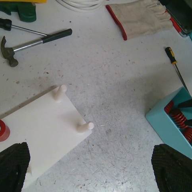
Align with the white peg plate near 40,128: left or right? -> Left.
